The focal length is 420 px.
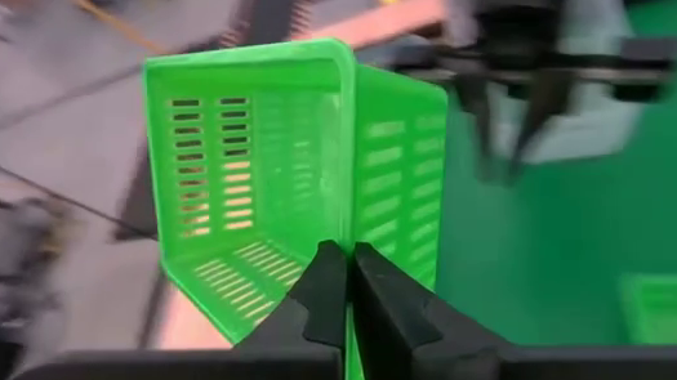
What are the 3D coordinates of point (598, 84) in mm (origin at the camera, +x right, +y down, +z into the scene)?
(180, -73, 297)

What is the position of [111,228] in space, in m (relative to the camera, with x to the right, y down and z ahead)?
(-1.168, 0.199, 2.075)

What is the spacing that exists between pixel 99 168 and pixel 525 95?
2.492m

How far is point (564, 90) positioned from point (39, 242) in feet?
8.605

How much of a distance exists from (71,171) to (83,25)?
82.42 inches

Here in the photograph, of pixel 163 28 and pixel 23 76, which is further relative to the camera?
pixel 23 76

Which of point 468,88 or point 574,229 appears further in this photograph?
point 574,229

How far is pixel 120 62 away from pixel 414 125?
10.877 feet

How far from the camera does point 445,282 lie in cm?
46.8

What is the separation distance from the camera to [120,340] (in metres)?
1.667

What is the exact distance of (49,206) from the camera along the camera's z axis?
2.282m

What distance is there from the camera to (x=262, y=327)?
0.061m

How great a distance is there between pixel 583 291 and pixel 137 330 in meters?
1.705

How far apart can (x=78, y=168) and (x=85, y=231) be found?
48.0cm

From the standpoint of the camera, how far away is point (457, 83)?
325 millimetres

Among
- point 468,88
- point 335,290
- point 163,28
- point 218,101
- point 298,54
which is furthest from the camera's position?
point 163,28

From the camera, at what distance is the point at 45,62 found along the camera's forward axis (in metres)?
3.665

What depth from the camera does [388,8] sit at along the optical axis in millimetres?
722

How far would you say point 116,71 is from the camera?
2855 millimetres

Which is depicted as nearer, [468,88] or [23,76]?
[468,88]

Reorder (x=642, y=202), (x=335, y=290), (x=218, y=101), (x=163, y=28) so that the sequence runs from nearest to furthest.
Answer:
(x=335, y=290)
(x=218, y=101)
(x=642, y=202)
(x=163, y=28)

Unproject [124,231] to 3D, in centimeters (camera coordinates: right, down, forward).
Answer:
(-107.2, 20.7, 202.3)

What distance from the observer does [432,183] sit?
6.42 inches
